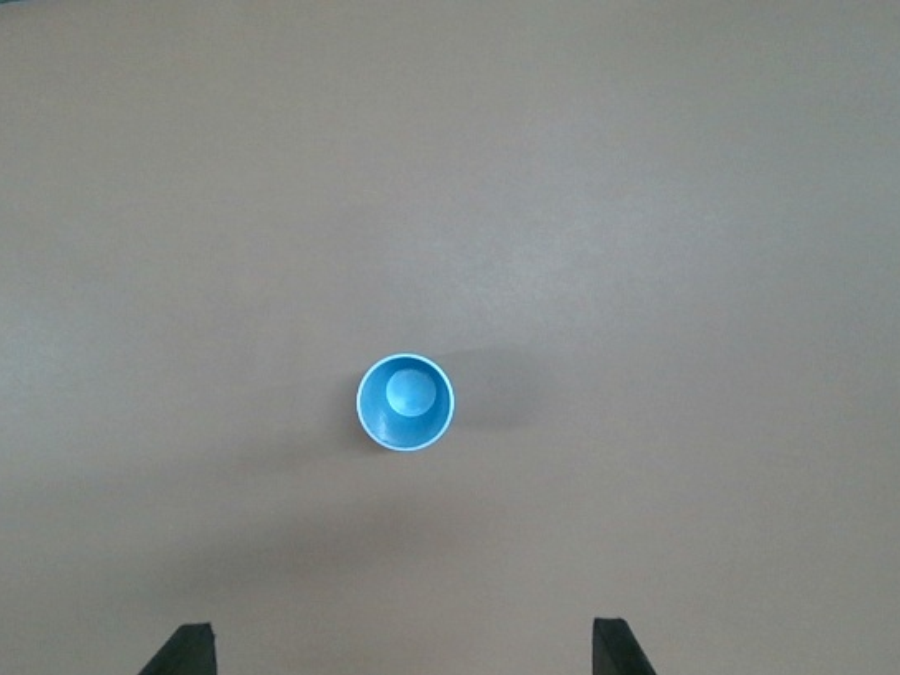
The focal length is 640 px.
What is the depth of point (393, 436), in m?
0.590
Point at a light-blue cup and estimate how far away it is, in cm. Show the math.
Pixel: (403, 403)
Opposite edges: (405, 354), (405, 451)
Size in pixels = 451 - 354 = 97 px
Physical size ~ 8.8 cm
Depth = focal length * physical size / size in pixels = 640 * 8.8 / 97 = 58.1 cm
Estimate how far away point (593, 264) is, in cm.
60.0
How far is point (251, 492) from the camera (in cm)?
62.6
